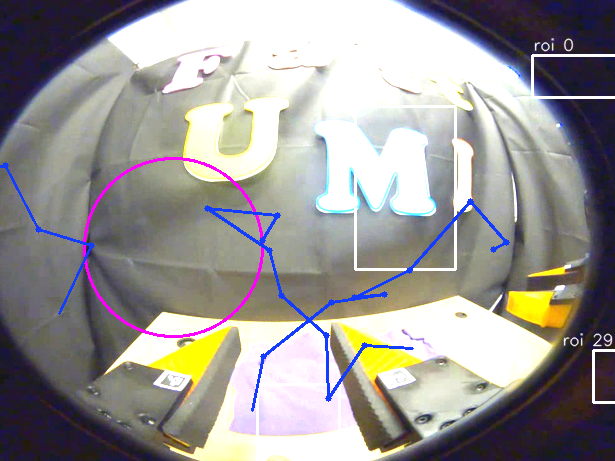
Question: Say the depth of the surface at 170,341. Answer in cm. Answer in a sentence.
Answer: That's 37.0 centimetres.

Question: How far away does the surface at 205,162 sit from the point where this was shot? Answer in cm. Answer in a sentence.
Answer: I'd say 52.3 centimetres.

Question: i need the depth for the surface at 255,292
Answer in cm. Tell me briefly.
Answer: Depth: 57.8 centimetres.

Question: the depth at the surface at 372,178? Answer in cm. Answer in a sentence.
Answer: The camera is 56.5 centimetres from the surface at 372,178.

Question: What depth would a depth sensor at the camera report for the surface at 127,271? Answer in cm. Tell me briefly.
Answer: Looks like 52.2 centimetres.

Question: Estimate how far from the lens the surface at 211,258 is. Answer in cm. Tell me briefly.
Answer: Around 55.2 centimetres.

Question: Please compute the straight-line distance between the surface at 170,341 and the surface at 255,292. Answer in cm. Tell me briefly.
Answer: Roughly 30.8 centimetres in a straight line.

